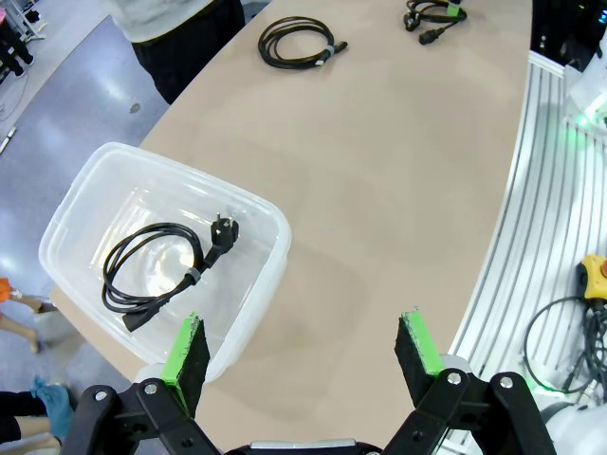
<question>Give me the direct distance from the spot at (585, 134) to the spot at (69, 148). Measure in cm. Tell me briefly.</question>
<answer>Straight-line distance, the spot at (585, 134) to the spot at (69, 148): 261.2 centimeters.</answer>
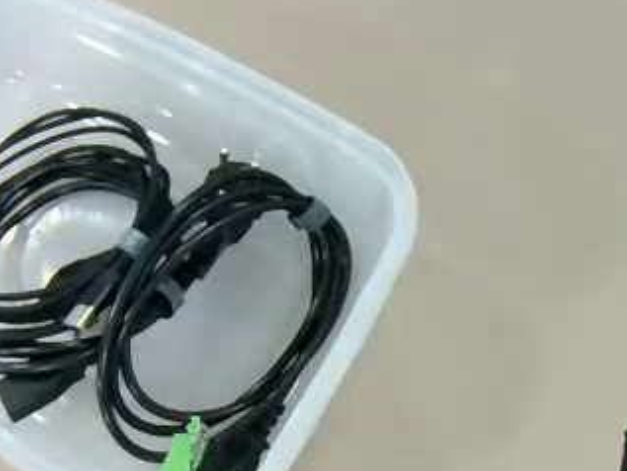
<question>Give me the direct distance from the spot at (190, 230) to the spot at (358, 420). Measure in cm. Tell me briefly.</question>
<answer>Straight-line distance, the spot at (190, 230) to the spot at (358, 420): 14.4 centimeters.</answer>
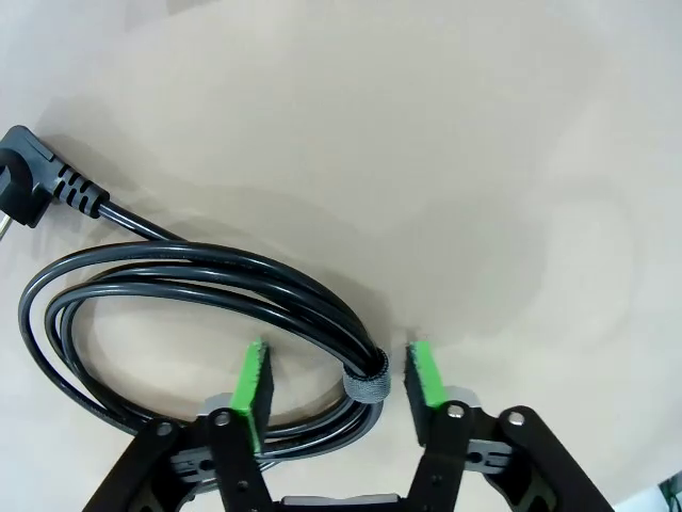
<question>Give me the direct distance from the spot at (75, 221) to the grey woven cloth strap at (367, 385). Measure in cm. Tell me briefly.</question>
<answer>Straight-line distance, the spot at (75, 221) to the grey woven cloth strap at (367, 385): 13.5 centimeters.</answer>
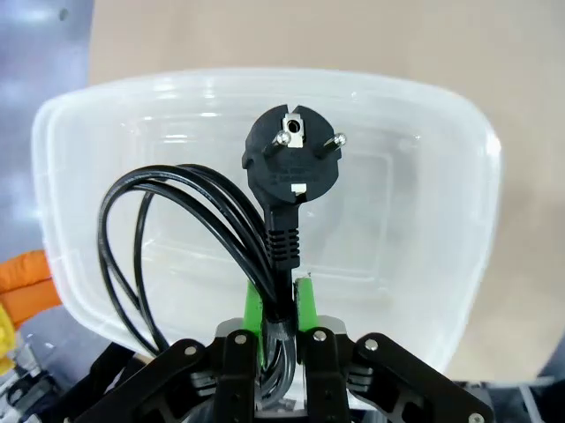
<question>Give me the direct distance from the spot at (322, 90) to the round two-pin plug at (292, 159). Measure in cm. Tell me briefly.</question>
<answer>Straight-line distance, the spot at (322, 90) to the round two-pin plug at (292, 159): 5.7 centimeters.</answer>
